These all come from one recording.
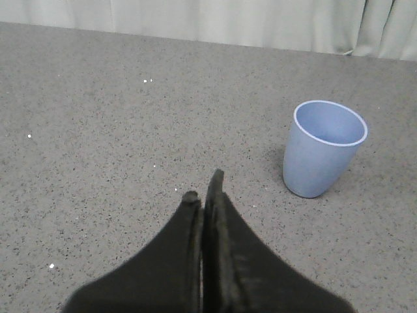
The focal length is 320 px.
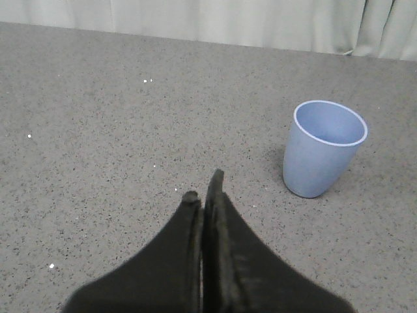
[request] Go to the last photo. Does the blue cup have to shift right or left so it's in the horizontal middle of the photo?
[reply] left
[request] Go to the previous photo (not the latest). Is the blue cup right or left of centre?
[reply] right
